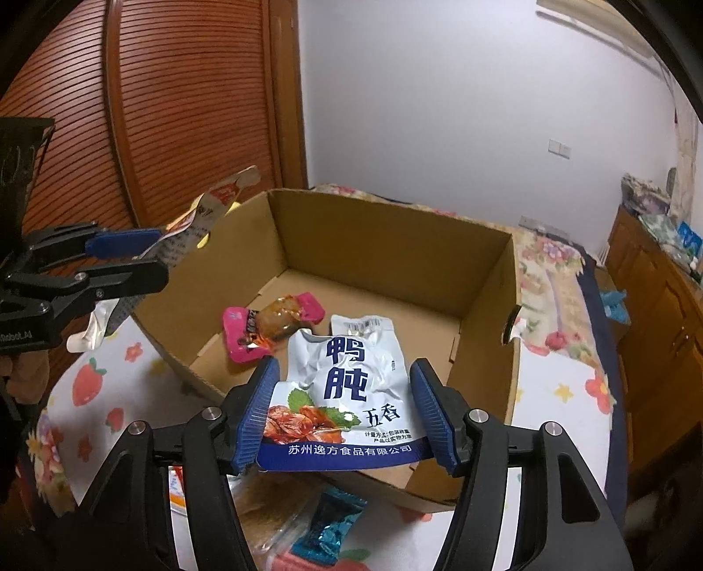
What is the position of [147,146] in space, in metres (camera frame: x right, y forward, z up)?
(-0.613, 0.585, 0.451)

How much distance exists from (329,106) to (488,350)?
214.9 cm

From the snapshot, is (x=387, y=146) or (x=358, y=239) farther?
(x=387, y=146)

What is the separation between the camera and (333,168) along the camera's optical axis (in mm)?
2086

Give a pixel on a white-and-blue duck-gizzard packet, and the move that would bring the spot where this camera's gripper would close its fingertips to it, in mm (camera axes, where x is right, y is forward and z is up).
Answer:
[352, 395], offset (2, -29, -4)

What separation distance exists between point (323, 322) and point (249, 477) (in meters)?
0.20

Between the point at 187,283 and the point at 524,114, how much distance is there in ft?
6.36

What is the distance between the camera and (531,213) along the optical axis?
5.055ft

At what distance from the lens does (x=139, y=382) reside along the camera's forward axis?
24.8 cm

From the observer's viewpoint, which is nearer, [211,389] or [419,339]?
[211,389]

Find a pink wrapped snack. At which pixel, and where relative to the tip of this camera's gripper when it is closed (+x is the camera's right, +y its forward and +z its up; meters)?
(267, 327), offset (-0.082, 0.148, -0.003)

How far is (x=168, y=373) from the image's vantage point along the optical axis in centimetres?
26.1

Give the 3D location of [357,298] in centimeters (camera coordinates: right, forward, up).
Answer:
(1.6, 34.5, -1.0)

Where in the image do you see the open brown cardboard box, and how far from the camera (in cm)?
(483, 272), 25.8 cm

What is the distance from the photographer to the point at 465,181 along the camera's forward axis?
1666 mm

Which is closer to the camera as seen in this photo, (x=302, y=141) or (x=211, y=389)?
(x=211, y=389)

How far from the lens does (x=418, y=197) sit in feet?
6.32

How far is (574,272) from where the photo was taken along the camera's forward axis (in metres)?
0.83

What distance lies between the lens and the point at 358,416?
3.72 inches

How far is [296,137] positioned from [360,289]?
199.5cm
